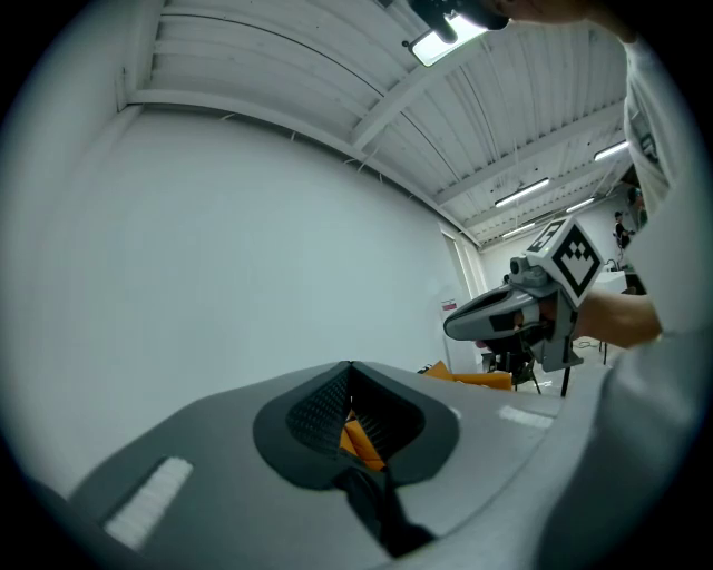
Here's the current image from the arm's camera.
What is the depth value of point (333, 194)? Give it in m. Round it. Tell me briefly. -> It's roughly 1.3 metres from the lens.
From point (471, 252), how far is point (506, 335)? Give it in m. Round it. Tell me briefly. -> roughly 6.0 metres
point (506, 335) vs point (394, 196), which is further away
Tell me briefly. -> Point (394, 196) is the farther one.
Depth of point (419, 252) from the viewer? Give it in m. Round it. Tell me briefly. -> 2.0 metres or so.
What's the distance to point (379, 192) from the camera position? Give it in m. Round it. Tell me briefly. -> 1.8 metres from the camera.
